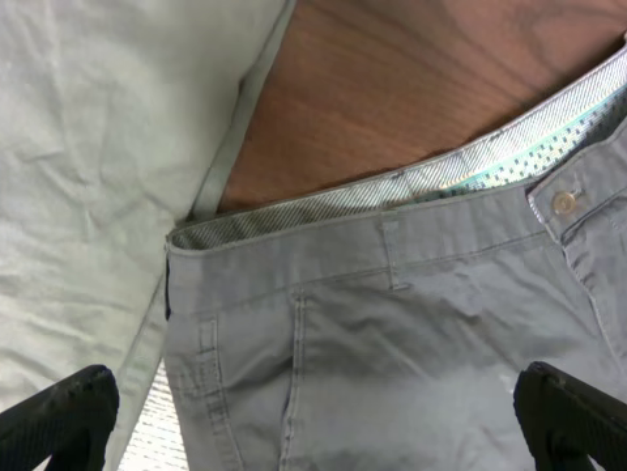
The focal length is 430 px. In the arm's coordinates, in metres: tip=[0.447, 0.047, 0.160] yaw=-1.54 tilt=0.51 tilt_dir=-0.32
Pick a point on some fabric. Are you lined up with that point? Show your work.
Fabric: at (67, 97)
Going straight down, the gripper lands at: (266, 296)
Gap right in the picture ≈ -0.111 m
Gap up in the picture ≈ 0.110 m
Picture right, in the arm's axes = (cos(yaw), sin(yaw)) = (cos(-1.54), sin(-1.54)) = (0.031, -1.000)
Picture up, in the arm's axes = (-sin(yaw), cos(yaw)) = (1.000, 0.031)
Move = gap right × picture right + gap up × picture up = -0.111 × (0.031, -1.000) + 0.110 × (1.000, 0.031) = (0.107, 0.114) m
Goal = tip + move = (0.447, 0.047) + (0.107, 0.114) = (0.554, 0.161) m
Length of the move = √(0.107² + 0.114²) = 0.156 m
Lined up (within 0.02 m)? 0.156 ≥ 0.02, so no
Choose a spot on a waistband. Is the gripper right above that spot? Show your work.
Waistband: at (371, 241)
Going straight down, the gripper lands at: (266, 296)
Gap right in the picture ≈ 0.066 m
Gap up in the picture ≈ 0.034 m
Picture right, in the arm's axes = (cos(yaw), sin(yaw)) = (cos(-1.54), sin(-1.54)) = (0.031, -1.000)
Picture up, in the arm's axes = (-sin(yaw), cos(yaw)) = (1.000, 0.031)
Move = gap right × picture right + gap up × picture up = 0.066 × (0.031, -1.000) + 0.034 × (1.000, 0.031) = (0.036, -0.065) m
Goal = tip + move = (0.447, 0.047) + (0.036, -0.065) = (0.483, -0.018) m
Length of the move = √(0.036² + (-0.065)²) = 0.074 m
Lined up (within 0.02 m)? 0.074 ≥ 0.02, so no
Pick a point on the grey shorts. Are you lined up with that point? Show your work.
Grey shorts: at (371, 301)
Going straight down, the gripper lands at: (266, 296)
Gap right in the picture ≈ 0.067 m
Gap up in the picture ≈ -0.005 m
Picture right, in the arm's axes = (cos(yaw), sin(yaw)) = (cos(-1.54), sin(-1.54)) = (0.031, -1.000)
Picture up, in the arm's axes = (-sin(yaw), cos(yaw)) = (1.000, 0.031)
Move = gap right × picture right + gap up × picture up = 0.067 × (0.031, -1.000) + (-0.005) × (1.000, 0.031) = (-0.003, -0.067) m
Goal = tip + move = (0.447, 0.047) + (-0.003, -0.067) = (0.444, -0.020) m
Length of the move = √((-0.003)² + (-0.067)²) = 0.067 m
Lined up (within 0.02 m)? 0.067 ≥ 0.02, so no
